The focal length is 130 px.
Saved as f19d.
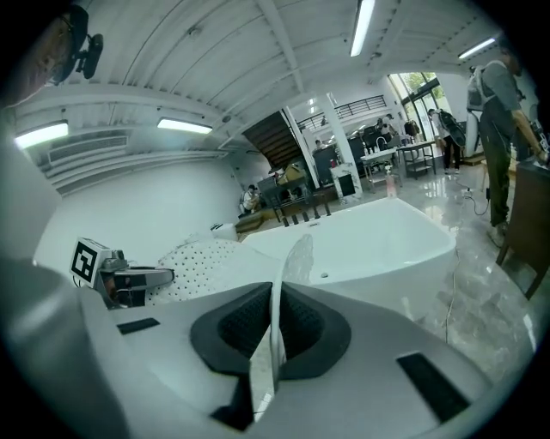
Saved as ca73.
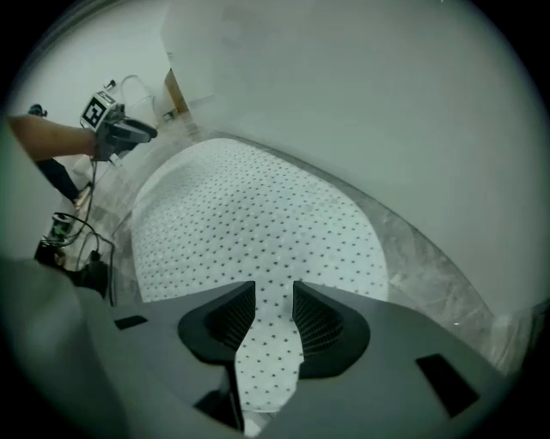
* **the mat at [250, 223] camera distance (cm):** 20
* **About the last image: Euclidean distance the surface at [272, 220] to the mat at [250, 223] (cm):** 3
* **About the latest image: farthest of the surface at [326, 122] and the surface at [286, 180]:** surface at [286, 180]
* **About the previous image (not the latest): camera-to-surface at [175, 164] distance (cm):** 288
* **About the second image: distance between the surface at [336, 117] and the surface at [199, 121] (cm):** 71
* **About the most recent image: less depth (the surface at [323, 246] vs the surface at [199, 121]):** surface at [323, 246]
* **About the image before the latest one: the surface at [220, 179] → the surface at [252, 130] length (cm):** 204
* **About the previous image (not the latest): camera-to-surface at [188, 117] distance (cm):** 194
